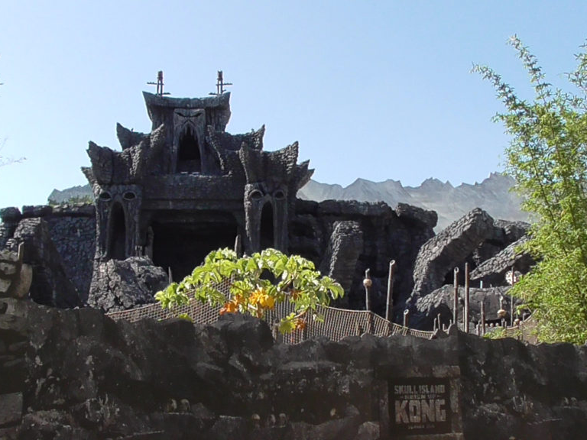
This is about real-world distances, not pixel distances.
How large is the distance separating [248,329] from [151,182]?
1795 centimetres

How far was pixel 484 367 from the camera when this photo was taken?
17.8ft

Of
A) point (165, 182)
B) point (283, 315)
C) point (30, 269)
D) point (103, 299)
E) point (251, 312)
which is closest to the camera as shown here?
point (30, 269)

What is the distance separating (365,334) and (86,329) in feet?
6.45

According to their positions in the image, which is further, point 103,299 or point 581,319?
point 103,299

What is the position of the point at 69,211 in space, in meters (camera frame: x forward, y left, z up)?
(23.40, 7.35, 0.26)

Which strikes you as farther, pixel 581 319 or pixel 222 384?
pixel 581 319

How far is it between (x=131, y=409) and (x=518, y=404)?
2958 mm

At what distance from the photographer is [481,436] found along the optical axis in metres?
5.31

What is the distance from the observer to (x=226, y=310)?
6626mm

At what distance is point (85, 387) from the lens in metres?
4.06

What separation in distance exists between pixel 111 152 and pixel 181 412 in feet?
60.6

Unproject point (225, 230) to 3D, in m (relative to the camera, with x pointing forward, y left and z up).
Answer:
(23.65, 2.25, -0.34)

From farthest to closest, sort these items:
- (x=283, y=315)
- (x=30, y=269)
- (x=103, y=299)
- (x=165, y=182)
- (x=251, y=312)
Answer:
(x=165, y=182) > (x=103, y=299) > (x=283, y=315) > (x=251, y=312) > (x=30, y=269)

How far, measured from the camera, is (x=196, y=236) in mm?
24305

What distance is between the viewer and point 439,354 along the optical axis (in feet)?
17.1

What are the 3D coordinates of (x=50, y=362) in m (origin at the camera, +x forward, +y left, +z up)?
(4.00, 1.37, -0.80)

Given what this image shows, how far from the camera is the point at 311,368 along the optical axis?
4812 millimetres

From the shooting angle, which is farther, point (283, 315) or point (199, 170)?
point (199, 170)

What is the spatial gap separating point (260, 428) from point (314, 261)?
18.1 metres

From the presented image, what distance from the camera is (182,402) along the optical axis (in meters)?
4.34

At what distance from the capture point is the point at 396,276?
76.1 feet

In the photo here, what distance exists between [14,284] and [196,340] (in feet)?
3.83
